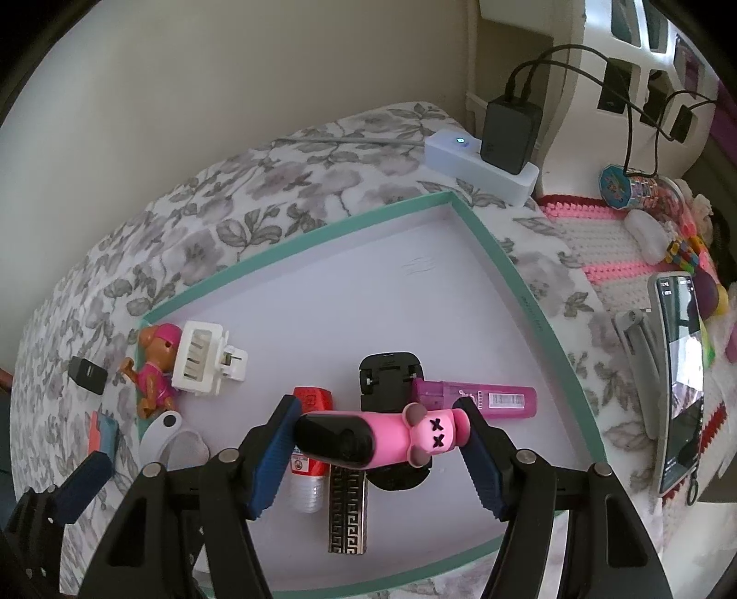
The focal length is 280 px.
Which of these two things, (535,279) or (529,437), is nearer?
(529,437)

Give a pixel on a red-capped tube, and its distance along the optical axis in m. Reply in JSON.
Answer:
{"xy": [313, 401], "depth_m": 0.152}

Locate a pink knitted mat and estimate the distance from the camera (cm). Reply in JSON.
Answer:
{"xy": [607, 239], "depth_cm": 21.3}

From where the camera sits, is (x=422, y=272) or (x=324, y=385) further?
(x=422, y=272)

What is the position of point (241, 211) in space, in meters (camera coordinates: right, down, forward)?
(-0.144, -0.122, 0.266)

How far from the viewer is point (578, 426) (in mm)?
131

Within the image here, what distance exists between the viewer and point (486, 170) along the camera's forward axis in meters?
0.216

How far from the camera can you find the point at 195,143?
31.4 cm

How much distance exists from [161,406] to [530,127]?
0.348m

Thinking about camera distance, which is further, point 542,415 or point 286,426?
point 542,415

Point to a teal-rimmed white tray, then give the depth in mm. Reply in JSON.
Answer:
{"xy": [295, 243], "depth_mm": 198}

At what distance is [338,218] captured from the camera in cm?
23.8

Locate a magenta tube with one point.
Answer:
(483, 401)

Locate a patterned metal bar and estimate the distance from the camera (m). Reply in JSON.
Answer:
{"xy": [347, 516], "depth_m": 0.127}

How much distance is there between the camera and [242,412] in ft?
0.570

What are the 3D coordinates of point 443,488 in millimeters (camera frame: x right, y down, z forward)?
(40, 95, 141)

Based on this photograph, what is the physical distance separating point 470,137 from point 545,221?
116 mm

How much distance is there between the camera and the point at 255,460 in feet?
0.243

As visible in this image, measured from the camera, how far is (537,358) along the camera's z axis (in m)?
0.163

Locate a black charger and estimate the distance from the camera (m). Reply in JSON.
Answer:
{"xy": [511, 133], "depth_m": 0.170}

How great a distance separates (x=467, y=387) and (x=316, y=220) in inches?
7.47

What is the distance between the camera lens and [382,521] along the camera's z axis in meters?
0.137

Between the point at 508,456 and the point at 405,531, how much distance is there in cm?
10.3
